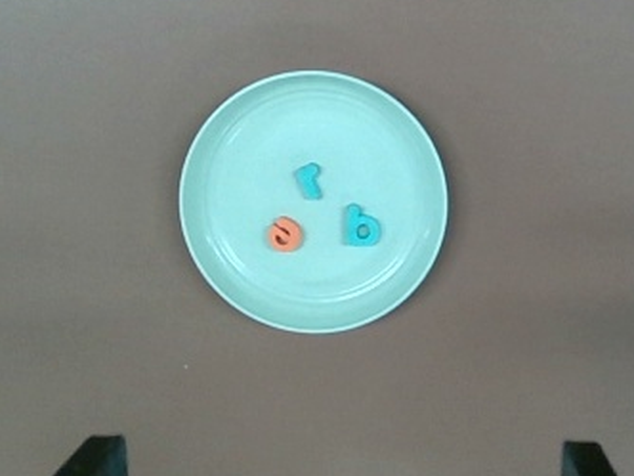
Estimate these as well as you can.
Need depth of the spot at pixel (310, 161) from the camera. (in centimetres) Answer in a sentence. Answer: Seen from the camera, the spot at pixel (310, 161) lies at a depth of 56.4 cm.
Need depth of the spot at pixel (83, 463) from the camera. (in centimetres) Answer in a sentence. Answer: Seen from the camera, the spot at pixel (83, 463) lies at a depth of 14.3 cm.
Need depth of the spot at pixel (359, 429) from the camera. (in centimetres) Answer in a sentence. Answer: Seen from the camera, the spot at pixel (359, 429) lies at a depth of 62.2 cm.
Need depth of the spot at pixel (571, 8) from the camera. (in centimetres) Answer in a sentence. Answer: Seen from the camera, the spot at pixel (571, 8) lies at a depth of 51.9 cm.
